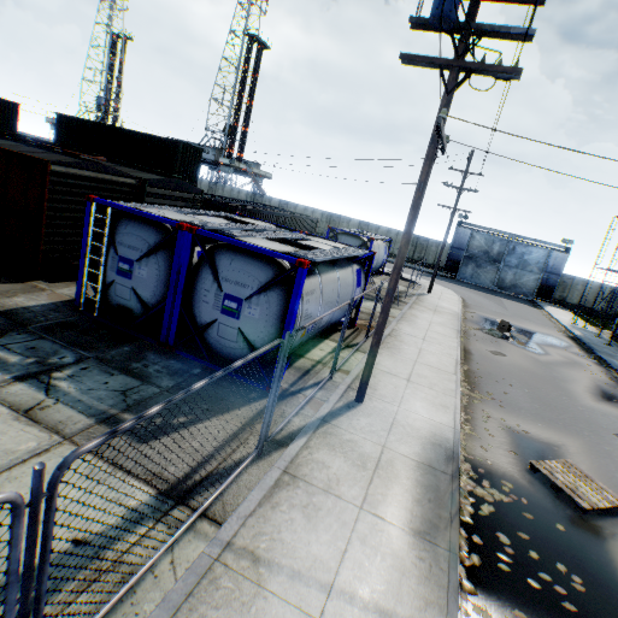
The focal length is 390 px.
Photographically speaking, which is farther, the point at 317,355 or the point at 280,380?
the point at 317,355

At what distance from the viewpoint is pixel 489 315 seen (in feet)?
84.2

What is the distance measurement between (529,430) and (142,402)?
31.3ft

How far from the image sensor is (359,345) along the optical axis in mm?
12472

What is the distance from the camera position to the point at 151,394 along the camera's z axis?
758 cm

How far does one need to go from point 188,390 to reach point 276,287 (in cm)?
464

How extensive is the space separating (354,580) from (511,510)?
381cm

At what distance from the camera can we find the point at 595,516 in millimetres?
7382

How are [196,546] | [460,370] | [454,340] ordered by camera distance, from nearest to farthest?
1. [196,546]
2. [460,370]
3. [454,340]

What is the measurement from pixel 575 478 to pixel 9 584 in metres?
9.57

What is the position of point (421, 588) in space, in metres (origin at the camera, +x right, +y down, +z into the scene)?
(1.40, 3.46, 4.91)

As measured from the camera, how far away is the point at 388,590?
479cm

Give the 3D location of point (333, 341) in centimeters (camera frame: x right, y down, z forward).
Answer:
(82, 105, 1277)

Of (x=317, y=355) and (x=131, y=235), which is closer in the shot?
(x=131, y=235)

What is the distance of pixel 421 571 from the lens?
202 inches

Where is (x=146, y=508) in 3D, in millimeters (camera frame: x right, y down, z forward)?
(-2056, 2533, 5161)

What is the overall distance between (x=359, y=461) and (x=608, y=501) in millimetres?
5248

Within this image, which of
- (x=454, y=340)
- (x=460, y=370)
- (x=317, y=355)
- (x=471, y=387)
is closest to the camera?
(x=317, y=355)

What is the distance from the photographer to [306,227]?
29.3 meters

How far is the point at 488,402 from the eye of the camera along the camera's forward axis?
11.4 metres

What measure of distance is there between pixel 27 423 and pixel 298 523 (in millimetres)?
4336

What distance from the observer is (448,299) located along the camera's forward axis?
2659 cm

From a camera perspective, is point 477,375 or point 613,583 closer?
point 613,583
